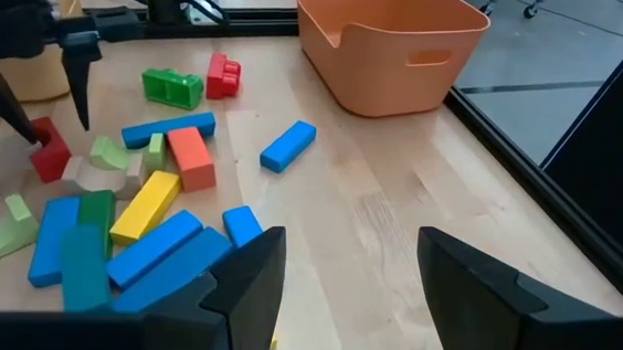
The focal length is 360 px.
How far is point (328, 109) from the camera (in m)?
0.461
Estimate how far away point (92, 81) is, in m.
0.452
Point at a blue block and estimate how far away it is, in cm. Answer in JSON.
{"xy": [280, 154], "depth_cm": 36.7}
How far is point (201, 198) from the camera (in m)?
0.335
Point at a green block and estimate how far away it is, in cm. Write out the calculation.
Location: (172, 88)
Endpoints: (143, 80), (201, 95)
Size in the image = sqrt((201 - 143)^2 + (95 - 80)^2) = 60 px
Actual size: about 6.9 cm
Distance = focal length * actual size / size in the image = 360 * 6.9 / 60 = 41.4 cm
